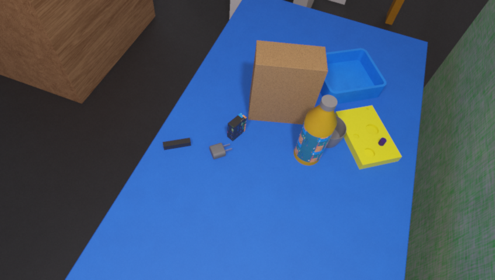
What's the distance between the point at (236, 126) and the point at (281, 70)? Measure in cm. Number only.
16
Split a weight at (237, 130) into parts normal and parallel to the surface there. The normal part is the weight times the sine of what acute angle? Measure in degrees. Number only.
0
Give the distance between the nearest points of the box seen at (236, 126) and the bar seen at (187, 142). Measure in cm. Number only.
9
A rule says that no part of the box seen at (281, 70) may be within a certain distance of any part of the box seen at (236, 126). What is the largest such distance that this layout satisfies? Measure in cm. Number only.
3
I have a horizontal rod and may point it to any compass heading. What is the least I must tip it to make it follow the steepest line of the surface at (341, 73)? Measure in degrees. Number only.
0
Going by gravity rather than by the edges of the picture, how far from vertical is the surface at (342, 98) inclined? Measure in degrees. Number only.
0
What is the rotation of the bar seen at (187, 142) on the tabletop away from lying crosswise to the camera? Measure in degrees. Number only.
14
